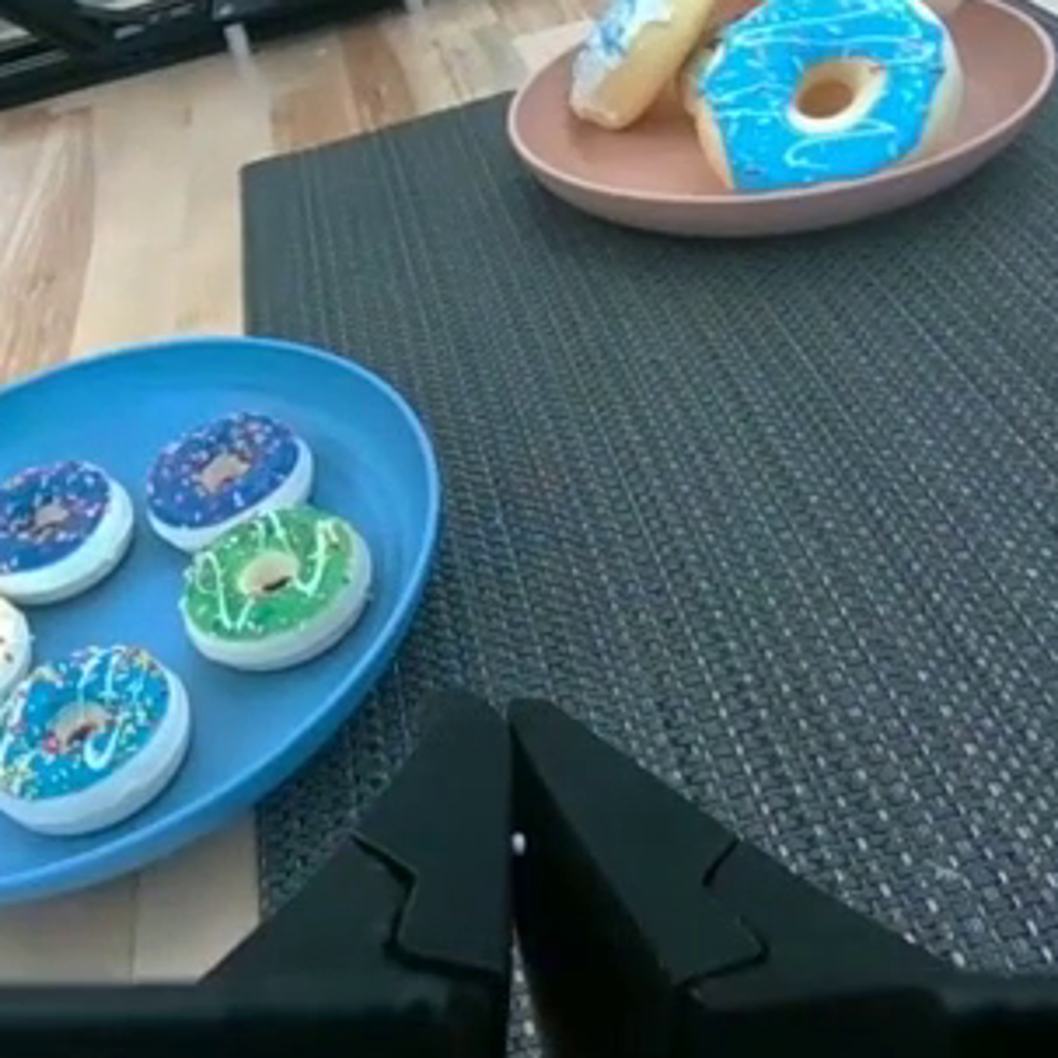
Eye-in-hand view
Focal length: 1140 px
> Not the length, the width: how wide is the small blue-iced sprinkled donut at (85, 748)?
Around 1.9 in.
